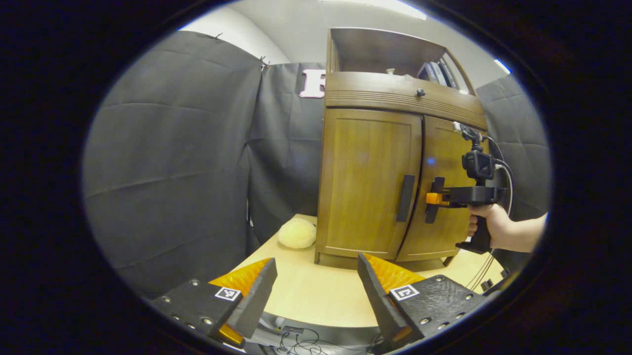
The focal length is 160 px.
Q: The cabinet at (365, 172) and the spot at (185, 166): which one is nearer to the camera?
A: The cabinet at (365, 172) is nearer.
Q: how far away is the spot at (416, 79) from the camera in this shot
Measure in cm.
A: The depth is 34.7 centimeters.
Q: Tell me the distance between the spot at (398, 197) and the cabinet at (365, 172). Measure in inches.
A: It comes to 5.3 inches.
